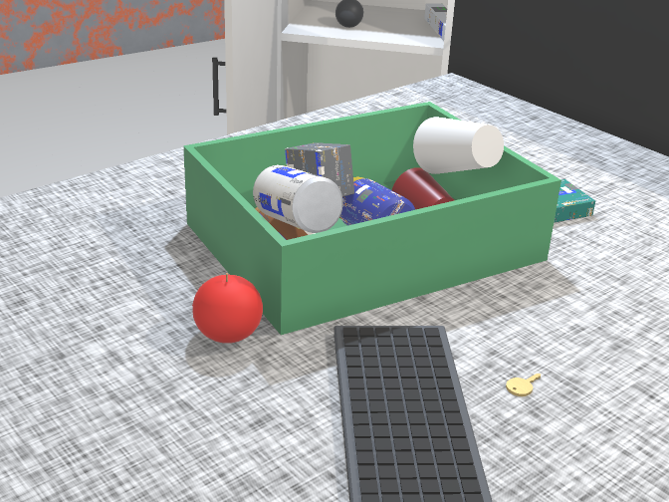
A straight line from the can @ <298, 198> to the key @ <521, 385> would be 323 millimetres long.
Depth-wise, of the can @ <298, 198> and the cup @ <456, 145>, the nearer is the can.
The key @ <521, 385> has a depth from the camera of 1028 millimetres.
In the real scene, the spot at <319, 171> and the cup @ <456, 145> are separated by 194 millimetres, point to point.
